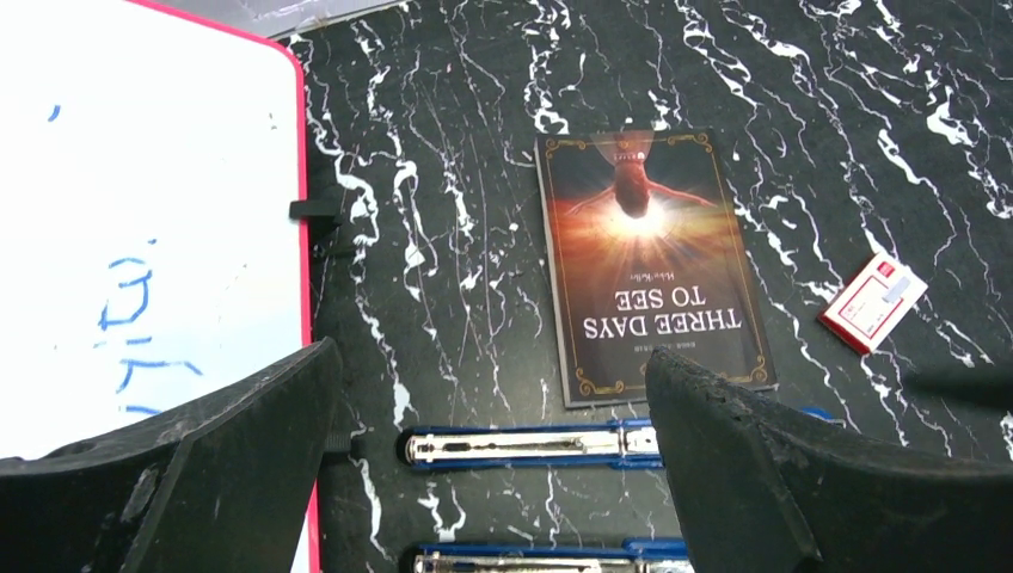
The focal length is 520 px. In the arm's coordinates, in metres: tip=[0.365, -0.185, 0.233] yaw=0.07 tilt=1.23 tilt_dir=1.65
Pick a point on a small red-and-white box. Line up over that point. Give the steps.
Small red-and-white box: pixel (866, 309)
Going straight down, the gripper lands at: (502, 425)
Gap right in the image ≈ 0.256 m
Gap up in the image ≈ 0.075 m
Image right, in the arm's axes = (cos(yaw), sin(yaw)) = (cos(0.07), sin(0.07)) = (0.998, 0.070)
Image up, in the arm's axes = (-sin(yaw), cos(yaw)) = (-0.070, 0.998)
Move = gap right × image right + gap up × image up = 0.256 × (0.998, 0.070) + 0.075 × (-0.070, 0.998) = (0.250, 0.093) m
Goal = tip + move = (0.365, -0.185) + (0.250, 0.093) = (0.615, -0.092) m
Distance to move = √(0.250² + 0.093²) = 0.267 m
Lined up before moving (within 0.02 m)? 0.267 ≥ 0.02, so no
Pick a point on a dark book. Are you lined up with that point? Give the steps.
Dark book: pixel (649, 263)
Going straight down, the gripper lands at: (502, 425)
Gap right in the image ≈ 0.107 m
Gap up in the image ≈ 0.114 m
Image right, in the arm's axes = (cos(yaw), sin(yaw)) = (cos(0.07), sin(0.07)) = (0.998, 0.070)
Image up, in the arm's axes = (-sin(yaw), cos(yaw)) = (-0.070, 0.998)
Move = gap right × image right + gap up × image up = 0.107 × (0.998, 0.070) + 0.114 × (-0.070, 0.998) = (0.099, 0.121) m
Goal = tip + move = (0.365, -0.185) + (0.099, 0.121) = (0.464, -0.064) m
Distance to move = √(0.099² + 0.121²) = 0.156 m
Lined up (within 0.02 m)? 0.156 ≥ 0.02, so no
